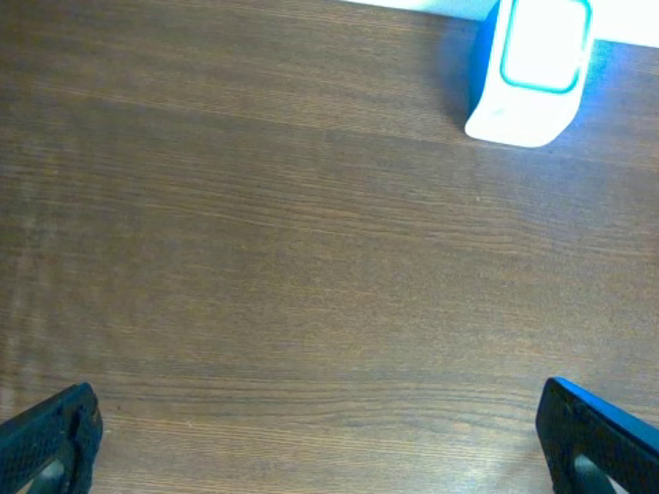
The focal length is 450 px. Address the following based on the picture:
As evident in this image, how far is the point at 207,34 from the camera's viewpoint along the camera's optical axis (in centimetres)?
44.9

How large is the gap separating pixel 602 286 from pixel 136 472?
18.05 inches

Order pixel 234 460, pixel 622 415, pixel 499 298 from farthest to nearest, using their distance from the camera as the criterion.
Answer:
pixel 499 298 → pixel 234 460 → pixel 622 415

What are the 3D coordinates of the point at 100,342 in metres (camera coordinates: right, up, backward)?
(-0.197, -0.082, -0.379)

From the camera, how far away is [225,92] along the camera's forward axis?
1.439 ft

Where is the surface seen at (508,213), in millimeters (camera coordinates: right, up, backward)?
(178, 33, -444)

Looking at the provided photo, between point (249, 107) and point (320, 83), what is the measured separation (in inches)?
3.03

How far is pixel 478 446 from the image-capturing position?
0.395m

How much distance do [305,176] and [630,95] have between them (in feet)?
1.216

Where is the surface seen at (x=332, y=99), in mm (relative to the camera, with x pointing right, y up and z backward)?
(3, 148, -449)

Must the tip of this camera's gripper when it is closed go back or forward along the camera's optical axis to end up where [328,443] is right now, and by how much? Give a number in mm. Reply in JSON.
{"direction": "forward", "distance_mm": 287}

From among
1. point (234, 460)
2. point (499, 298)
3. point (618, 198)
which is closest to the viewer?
point (234, 460)

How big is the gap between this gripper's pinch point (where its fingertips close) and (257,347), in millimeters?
308

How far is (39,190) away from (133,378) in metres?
0.192

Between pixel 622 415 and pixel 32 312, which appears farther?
pixel 32 312

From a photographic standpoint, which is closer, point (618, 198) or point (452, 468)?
point (452, 468)

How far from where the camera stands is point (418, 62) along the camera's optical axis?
0.467 m

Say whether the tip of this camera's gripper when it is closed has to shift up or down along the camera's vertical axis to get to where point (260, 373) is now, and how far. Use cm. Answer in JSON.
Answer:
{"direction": "down", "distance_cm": 7.7}

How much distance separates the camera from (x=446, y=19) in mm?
481

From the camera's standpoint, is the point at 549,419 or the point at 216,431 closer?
the point at 549,419

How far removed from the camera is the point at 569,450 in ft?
0.269

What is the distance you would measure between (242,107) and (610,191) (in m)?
0.385

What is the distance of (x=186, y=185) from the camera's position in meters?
0.415

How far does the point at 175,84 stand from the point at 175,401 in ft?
0.977

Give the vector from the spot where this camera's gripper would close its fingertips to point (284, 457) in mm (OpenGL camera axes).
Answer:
(-36, -145, -281)

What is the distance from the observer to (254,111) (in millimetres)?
438

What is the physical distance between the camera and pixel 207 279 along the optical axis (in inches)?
15.74
